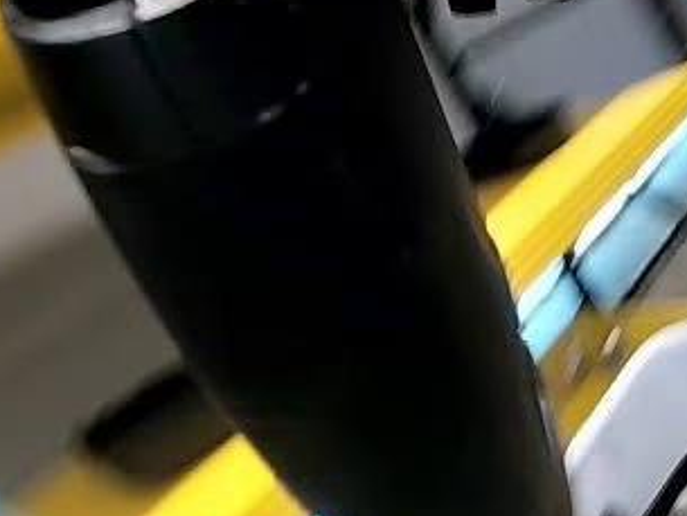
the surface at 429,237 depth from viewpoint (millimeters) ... 75
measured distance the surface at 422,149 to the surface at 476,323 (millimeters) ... 24
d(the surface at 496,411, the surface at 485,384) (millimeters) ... 5
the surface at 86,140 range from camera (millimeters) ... 68
